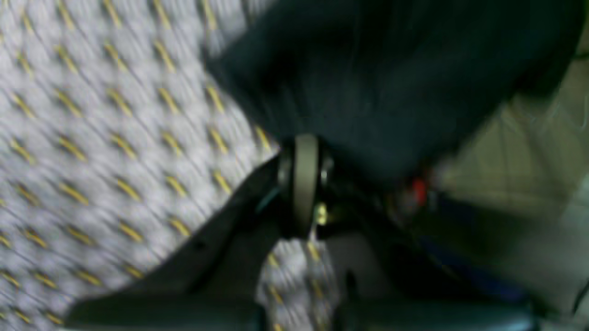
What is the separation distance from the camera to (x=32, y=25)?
13.4cm

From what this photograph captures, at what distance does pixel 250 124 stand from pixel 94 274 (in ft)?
0.421

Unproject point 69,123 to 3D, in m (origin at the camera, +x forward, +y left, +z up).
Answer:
(0.139, 0.130, 0.025)

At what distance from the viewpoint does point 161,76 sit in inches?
5.62

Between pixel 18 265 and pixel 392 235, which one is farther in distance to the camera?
pixel 18 265

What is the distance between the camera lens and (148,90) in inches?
5.61

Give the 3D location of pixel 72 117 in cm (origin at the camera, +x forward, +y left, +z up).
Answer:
(13.9, 12.8, 2.8)

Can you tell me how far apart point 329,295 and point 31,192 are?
0.188m

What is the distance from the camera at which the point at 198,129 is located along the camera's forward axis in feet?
0.483

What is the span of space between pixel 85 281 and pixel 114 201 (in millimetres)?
52

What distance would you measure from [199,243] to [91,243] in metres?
0.130

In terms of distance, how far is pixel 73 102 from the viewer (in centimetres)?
13.9

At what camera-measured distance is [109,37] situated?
0.139 meters

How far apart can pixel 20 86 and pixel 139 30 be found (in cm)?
7.2

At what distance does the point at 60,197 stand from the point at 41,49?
83mm

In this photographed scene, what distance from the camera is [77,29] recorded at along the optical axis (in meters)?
0.137

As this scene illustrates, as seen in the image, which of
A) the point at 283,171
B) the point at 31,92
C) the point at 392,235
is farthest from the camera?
the point at 31,92

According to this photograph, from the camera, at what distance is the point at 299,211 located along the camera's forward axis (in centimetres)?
9.6

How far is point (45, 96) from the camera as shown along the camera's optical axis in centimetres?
13.7

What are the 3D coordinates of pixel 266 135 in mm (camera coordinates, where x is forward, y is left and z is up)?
(153, 20, 20)

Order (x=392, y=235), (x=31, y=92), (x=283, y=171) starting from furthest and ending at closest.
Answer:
1. (x=31, y=92)
2. (x=283, y=171)
3. (x=392, y=235)

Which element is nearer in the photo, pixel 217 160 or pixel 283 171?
pixel 283 171

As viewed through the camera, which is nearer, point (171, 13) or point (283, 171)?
point (283, 171)
